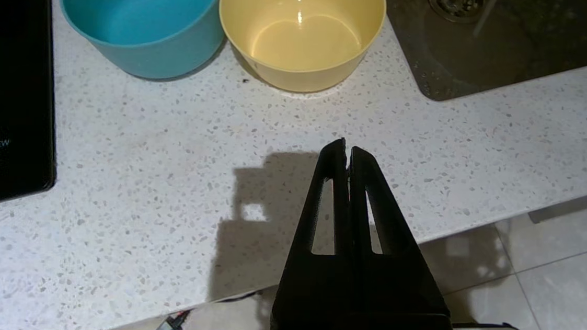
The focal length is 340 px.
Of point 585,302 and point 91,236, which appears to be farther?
point 585,302

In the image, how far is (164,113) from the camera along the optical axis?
28.6cm

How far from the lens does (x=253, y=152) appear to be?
27.2 centimetres

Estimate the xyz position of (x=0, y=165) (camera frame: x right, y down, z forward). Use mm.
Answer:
(-228, 1, 274)

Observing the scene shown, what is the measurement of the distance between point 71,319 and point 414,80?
317mm

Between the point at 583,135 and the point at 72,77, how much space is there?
0.431m

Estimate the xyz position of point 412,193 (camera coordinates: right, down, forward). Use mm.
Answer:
(92, 22, 256)

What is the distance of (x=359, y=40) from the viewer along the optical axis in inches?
11.56

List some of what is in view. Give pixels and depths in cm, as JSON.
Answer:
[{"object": "yellow bowl", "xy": [302, 27], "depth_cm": 30.3}]

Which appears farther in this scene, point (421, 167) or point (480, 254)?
point (480, 254)

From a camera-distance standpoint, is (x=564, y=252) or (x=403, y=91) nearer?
(x=403, y=91)

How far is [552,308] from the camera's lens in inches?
38.39

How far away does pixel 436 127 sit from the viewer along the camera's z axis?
0.883 feet

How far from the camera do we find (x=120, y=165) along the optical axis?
0.902 ft

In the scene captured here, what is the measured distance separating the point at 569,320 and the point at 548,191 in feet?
3.454

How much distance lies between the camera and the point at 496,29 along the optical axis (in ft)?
0.992

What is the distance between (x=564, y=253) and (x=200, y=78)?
4.099 feet

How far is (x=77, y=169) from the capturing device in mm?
276
